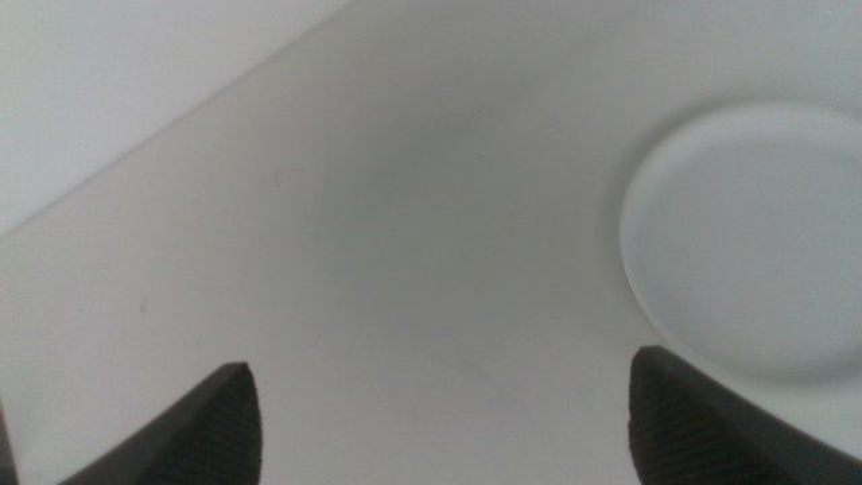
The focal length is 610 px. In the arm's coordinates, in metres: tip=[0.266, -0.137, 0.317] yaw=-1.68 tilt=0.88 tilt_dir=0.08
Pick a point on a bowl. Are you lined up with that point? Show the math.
Bowl: pixel (754, 236)
Spot straight below the gripper: below the image
Error right in the image: about 0.142 m
Error up in the image: about 0.143 m
Image right, in the arm's axes = (cos(yaw), sin(yaw)) = (cos(-1.68), sin(-1.68)) = (-0.109, -0.994)
Image up, in the arm's axes = (-sin(yaw), cos(yaw)) = (0.994, -0.109)
Move = error right * image right + error up * image up = 0.142 * (-0.109, -0.994) + 0.143 * (0.994, -0.109) = (0.127, -0.157) m
Target = tip + move = (0.266, -0.137) + (0.127, -0.157) = (0.393, -0.294) m
Length of the move = sqrt(0.127^2 + (-0.157)^2) = 0.202 m
Lined up (within 0.02 m)? 0.202 >= 0.02, so no
